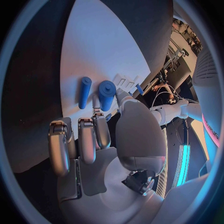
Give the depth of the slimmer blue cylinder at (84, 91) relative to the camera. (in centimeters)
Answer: 8.1 centimeters.
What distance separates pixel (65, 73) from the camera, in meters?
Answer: 0.057 meters from the camera.
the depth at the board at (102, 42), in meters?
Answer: Estimated at 0.057 meters.
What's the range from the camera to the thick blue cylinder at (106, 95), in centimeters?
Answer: Close to 11.9 centimeters.
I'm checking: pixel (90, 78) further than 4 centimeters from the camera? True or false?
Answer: True
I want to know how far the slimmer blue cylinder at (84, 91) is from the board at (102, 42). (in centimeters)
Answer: I get 5.7 centimeters.
